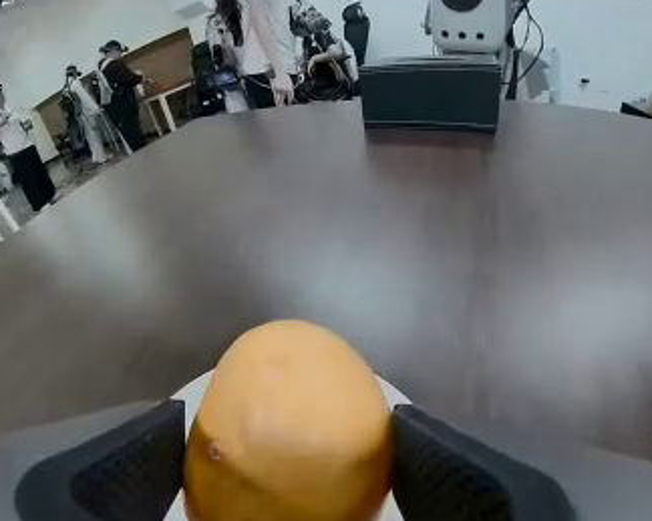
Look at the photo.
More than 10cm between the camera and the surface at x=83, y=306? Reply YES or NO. YES.
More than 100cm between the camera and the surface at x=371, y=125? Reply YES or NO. NO.
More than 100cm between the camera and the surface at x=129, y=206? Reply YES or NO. NO.
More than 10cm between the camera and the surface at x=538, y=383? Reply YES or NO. YES.
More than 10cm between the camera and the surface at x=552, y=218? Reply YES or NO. YES.
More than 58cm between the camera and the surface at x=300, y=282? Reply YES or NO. NO.
